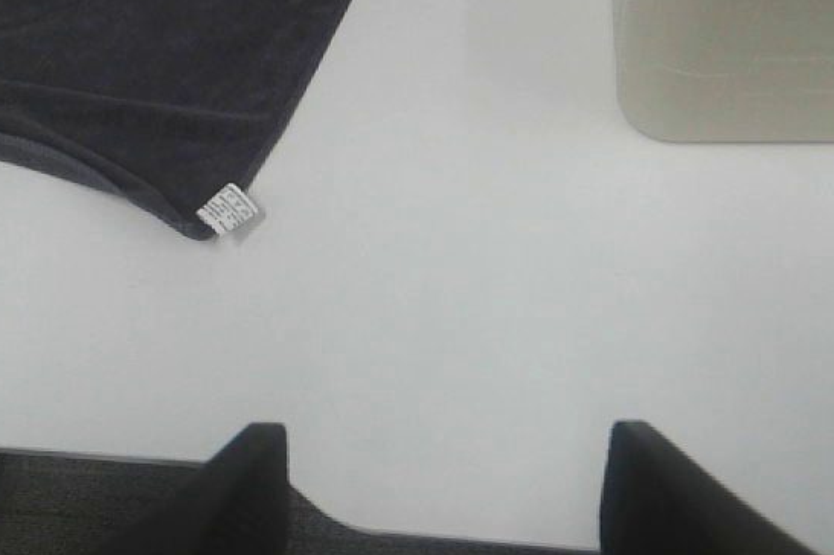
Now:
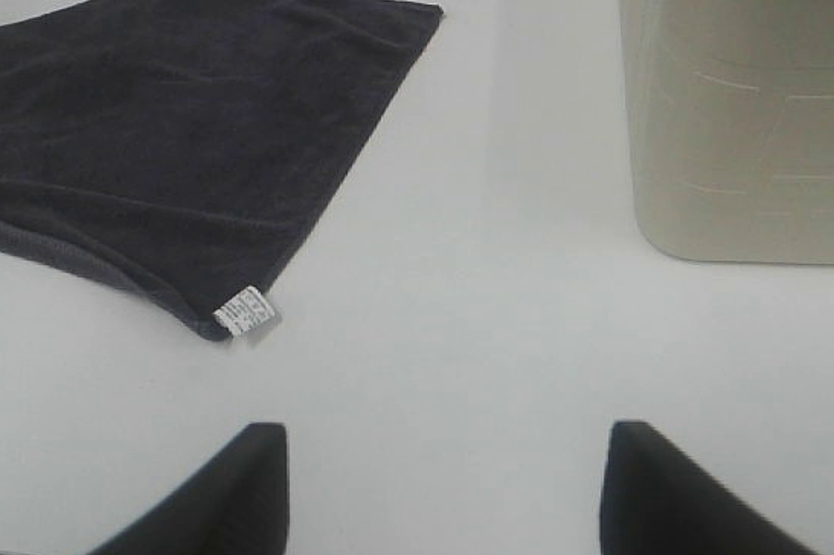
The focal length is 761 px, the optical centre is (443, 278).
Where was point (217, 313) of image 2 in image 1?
[200, 212]
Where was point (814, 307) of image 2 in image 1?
[792, 186]
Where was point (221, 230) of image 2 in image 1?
[196, 126]
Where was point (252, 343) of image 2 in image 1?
[237, 241]
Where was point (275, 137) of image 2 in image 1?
[243, 22]
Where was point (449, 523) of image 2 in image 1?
[437, 408]
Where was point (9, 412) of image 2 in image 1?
[5, 317]
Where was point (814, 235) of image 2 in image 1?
[796, 115]
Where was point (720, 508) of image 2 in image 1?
on the gripper
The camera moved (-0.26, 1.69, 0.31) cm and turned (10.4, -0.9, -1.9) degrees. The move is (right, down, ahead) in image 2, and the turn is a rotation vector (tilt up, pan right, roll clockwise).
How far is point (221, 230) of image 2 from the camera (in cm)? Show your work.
Same point in image 1: (196, 126)
Lens distortion: small
With the camera's turn undone = (196, 126) rotated by (-10.4, 0.9, 1.9) degrees = (217, 259)
Disparity in y = 259 − 230 = 29 px
Pixels from centre = 259 − 278 = -19 px
Depth = (focal length × move down − pixels from centre × move ahead) ÷ disparity = (761 × 1.69 − (-19) × 0.31) ÷ 29 = (1286.09 − (-5.89)) ÷ 29 = 1291.98 ÷ 29 = 44.6 cm
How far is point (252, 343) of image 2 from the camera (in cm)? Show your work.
Same point in image 1: (237, 241)
Lens distortion: small
With the camera's turn undone = (237, 241) rotated by (-10.4, 0.9, 1.9) degrees = (247, 373)
Disparity in y = 373 − 343 = 30 px
Pixels from centre = 373 − 278 = 95 px
Depth = (focal length × move down − pixels from centre × move ahead) ÷ disparity = (761 × 1.69 − 95 × 0.31) ÷ 30 = (1286.09 − 29.45) ÷ 30 = 1256.64 ÷ 30 = 41.9 cm
